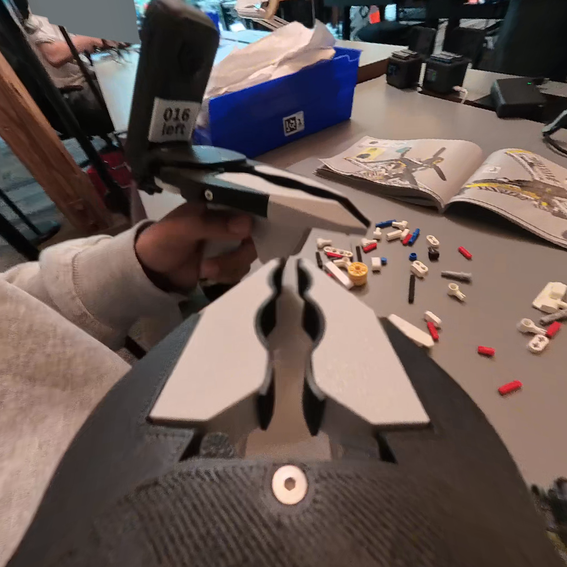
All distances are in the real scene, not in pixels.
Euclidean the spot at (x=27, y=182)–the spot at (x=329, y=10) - 3.801 m.
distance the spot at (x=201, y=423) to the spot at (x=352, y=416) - 0.034 m.
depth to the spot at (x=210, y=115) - 0.413 m.
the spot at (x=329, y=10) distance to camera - 3.505 m.
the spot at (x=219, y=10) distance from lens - 4.070 m.
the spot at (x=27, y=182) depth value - 2.555 m.
